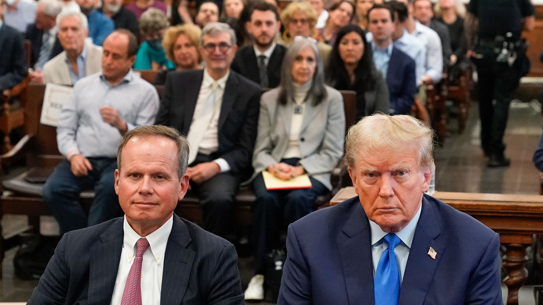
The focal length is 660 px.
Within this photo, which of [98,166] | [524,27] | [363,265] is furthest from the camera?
[524,27]

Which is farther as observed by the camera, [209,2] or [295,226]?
[209,2]

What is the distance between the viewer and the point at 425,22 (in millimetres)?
7621

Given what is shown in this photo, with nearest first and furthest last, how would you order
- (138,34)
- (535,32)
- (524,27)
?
(524,27) < (138,34) < (535,32)

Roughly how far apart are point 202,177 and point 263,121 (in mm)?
568

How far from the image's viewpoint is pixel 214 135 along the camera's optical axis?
13.6 ft

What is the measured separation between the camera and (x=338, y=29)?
627cm

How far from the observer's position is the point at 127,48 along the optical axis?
418 centimetres

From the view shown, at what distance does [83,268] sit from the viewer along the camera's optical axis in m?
2.02

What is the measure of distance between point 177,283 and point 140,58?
4.42 meters

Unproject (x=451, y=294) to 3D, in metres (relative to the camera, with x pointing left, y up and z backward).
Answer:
(-0.49, -0.39, -1.78)

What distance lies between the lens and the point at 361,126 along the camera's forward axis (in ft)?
6.15

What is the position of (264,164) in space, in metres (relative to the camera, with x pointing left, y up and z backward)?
(0.04, -0.07, -3.97)

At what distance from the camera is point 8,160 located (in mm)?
4172

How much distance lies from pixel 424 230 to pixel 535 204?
0.89m

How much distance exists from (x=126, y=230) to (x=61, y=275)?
0.24m

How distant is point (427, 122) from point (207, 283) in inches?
161

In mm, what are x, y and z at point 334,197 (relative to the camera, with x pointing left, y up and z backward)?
(-268, -192, -2799)

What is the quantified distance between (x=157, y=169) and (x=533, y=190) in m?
4.29

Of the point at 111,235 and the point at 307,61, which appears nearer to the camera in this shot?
the point at 111,235

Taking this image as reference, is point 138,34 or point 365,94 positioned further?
point 138,34

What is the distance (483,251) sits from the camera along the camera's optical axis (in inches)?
71.6

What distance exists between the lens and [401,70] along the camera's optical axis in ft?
16.8
